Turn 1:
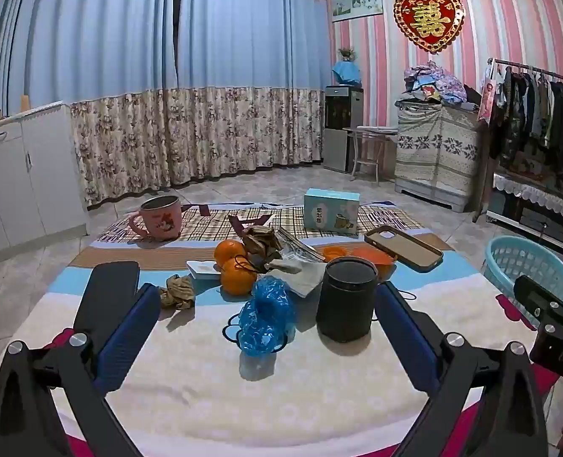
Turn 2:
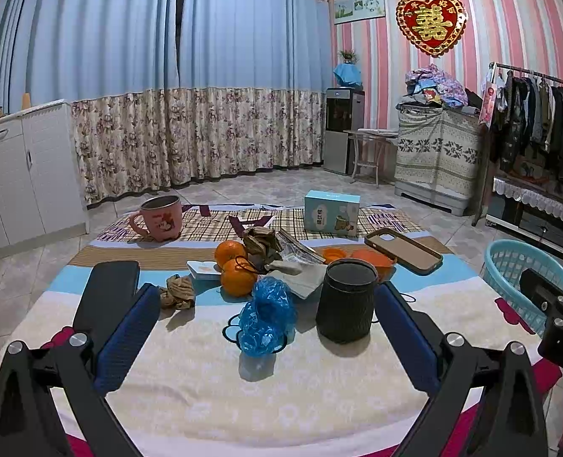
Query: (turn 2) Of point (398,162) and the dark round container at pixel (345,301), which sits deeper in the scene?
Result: Point (398,162)
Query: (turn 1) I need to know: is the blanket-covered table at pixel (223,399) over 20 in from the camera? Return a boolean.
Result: False
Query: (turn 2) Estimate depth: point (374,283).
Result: 9.7 in
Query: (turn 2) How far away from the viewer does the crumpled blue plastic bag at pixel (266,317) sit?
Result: 10.2 in
